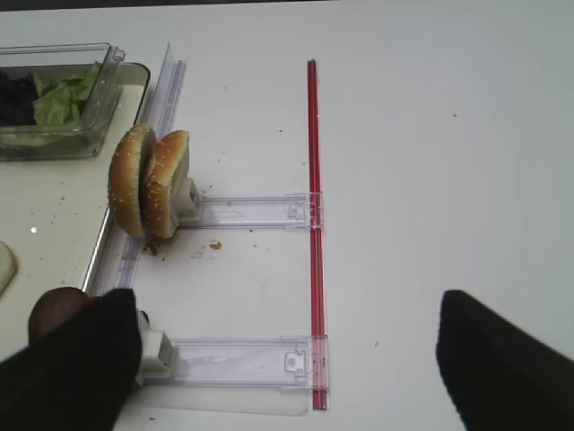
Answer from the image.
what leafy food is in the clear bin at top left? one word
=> lettuce
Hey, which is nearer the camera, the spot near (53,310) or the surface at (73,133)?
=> The spot near (53,310).
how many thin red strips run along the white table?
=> There are two red strips.
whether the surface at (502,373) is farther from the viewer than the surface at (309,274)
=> No.
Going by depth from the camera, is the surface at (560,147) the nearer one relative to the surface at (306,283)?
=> No.
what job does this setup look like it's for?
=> assembling a burger
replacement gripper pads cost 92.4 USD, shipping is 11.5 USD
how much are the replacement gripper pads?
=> 92.4 USD
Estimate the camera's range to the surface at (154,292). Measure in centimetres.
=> 36.2cm.
